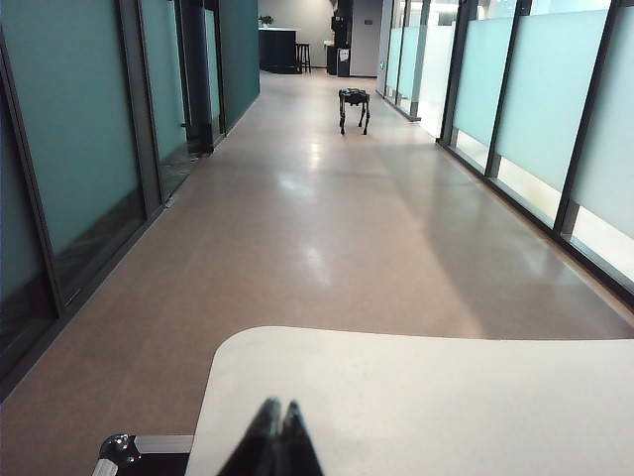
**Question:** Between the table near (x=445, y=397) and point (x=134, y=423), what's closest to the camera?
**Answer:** The table near (x=445, y=397).

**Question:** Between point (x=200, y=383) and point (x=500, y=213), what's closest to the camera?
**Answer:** Point (x=200, y=383).

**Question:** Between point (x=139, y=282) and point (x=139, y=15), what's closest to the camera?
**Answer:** Point (x=139, y=282).

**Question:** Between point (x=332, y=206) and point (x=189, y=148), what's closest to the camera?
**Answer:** Point (x=332, y=206).

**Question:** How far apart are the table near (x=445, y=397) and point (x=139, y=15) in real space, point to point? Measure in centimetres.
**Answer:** 270 cm.

